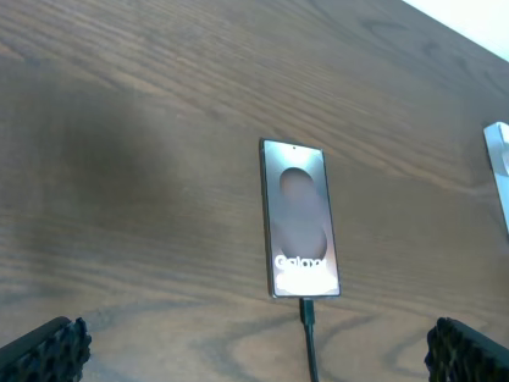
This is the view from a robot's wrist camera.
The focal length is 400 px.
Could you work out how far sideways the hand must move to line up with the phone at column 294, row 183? Approximately 3.8 centimetres to the right.
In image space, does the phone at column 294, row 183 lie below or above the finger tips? The phone at column 294, row 183 appears above the finger tips in the photo.
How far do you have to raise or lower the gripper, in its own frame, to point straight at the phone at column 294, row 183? It's 9.2 centimetres down.
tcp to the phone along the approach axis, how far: Approximately 30.8 centimetres.
